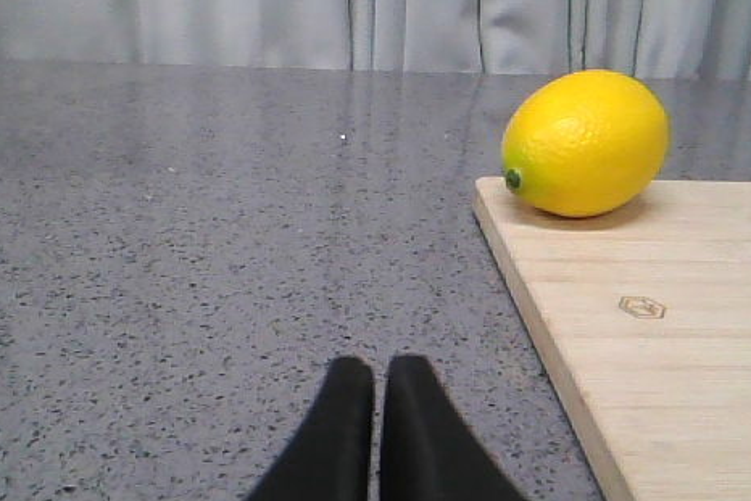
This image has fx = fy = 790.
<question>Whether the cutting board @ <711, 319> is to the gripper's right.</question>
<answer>Yes</answer>
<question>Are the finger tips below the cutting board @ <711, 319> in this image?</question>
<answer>Yes.</answer>
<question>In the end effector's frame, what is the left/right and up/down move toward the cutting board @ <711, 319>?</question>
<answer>You'd move 125 mm right and 78 mm down.</answer>
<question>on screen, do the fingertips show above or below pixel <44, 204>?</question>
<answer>The fingertips appear below pixel <44, 204> in the photo.</answer>
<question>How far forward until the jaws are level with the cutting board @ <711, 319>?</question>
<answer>161 mm in the pointing direction.</answer>
